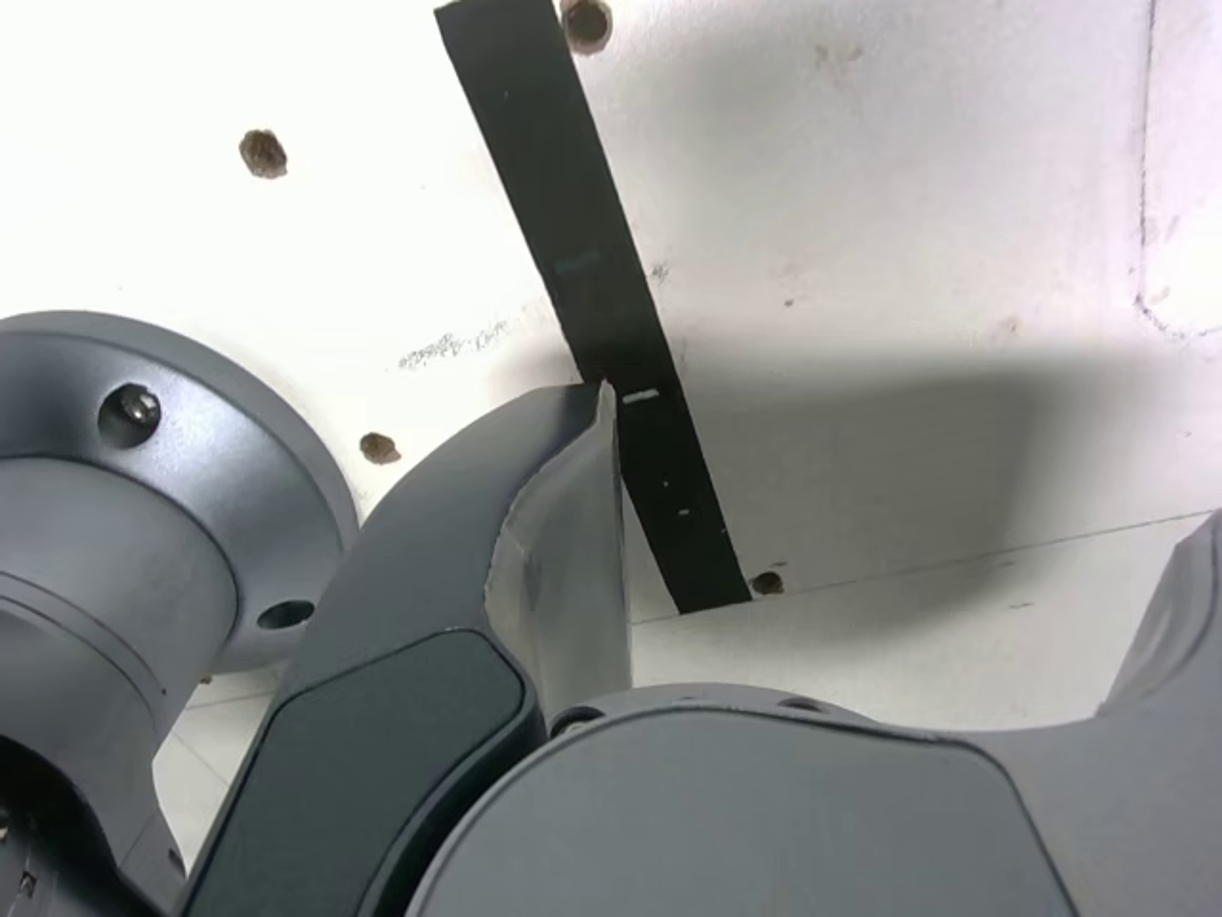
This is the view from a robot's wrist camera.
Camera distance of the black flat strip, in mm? 127 mm or so.
